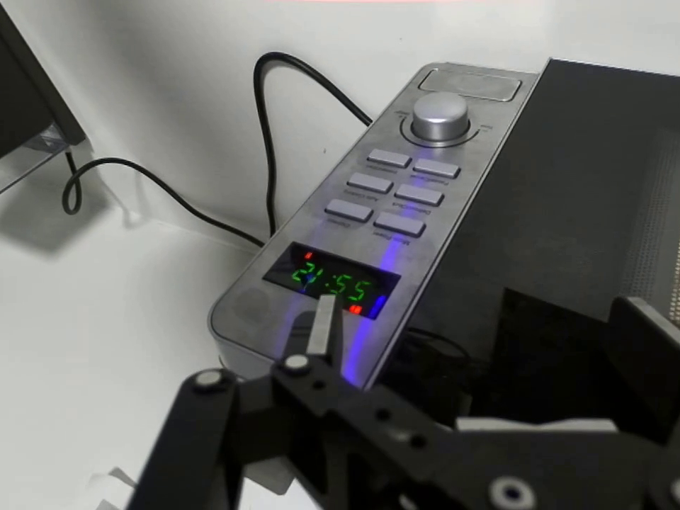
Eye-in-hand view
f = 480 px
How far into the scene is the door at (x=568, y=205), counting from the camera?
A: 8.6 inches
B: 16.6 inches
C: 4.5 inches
A
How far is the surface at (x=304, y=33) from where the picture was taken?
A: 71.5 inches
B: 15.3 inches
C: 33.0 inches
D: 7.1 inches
B
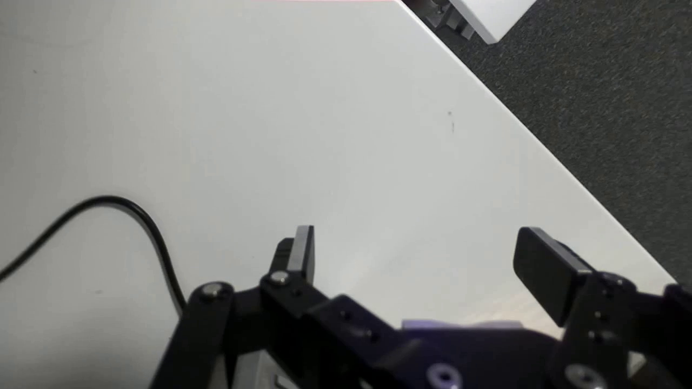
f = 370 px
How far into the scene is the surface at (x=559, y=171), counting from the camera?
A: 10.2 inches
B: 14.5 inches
B
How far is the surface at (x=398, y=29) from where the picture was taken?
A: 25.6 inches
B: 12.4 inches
B
